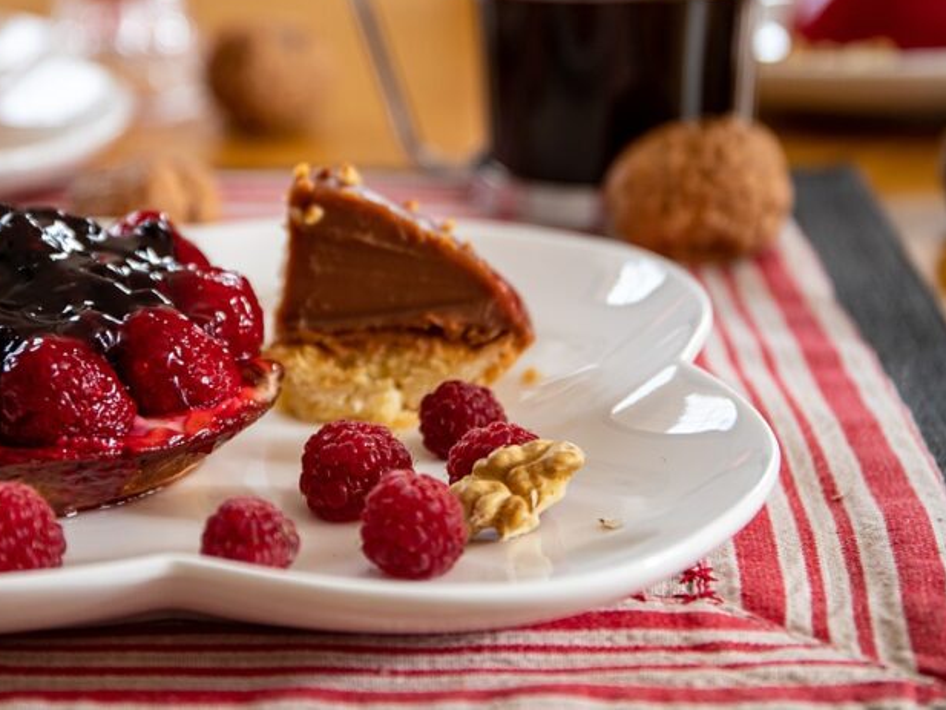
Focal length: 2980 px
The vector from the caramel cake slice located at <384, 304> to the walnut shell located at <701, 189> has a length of 11 cm.
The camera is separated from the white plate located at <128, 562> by 45 cm.
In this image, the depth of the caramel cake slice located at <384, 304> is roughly 55 cm.
